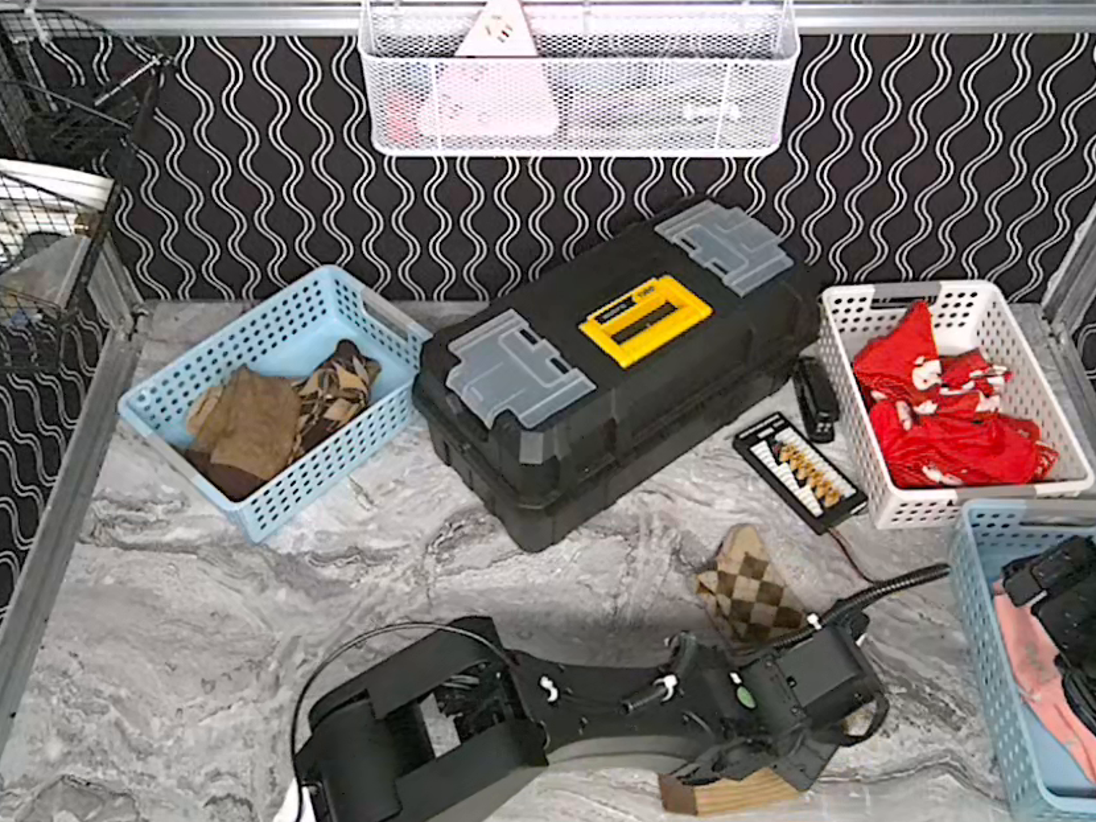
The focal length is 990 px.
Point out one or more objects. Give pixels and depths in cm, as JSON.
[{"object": "brown sock", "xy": [240, 430], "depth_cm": 100.5}, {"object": "tan argyle sock", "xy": [341, 387], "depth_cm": 106.0}, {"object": "red white striped sock", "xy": [944, 447], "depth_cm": 100.1}, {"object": "red santa sock", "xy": [905, 390], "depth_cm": 103.4}, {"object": "black board yellow connectors", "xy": [779, 451], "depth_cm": 106.4}, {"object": "black stapler", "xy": [815, 395], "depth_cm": 110.2}]
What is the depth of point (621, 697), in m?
0.580
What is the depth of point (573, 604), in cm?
98.2
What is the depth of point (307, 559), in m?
1.010
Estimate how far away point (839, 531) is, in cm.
102.9
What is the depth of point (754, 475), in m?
1.073
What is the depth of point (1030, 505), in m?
0.959
